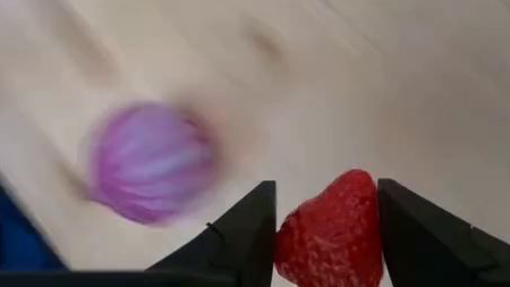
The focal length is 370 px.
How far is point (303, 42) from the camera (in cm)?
13.5
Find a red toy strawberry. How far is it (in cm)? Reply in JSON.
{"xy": [328, 255], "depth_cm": 8.4}
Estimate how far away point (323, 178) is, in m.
0.151
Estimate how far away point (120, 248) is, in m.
0.244
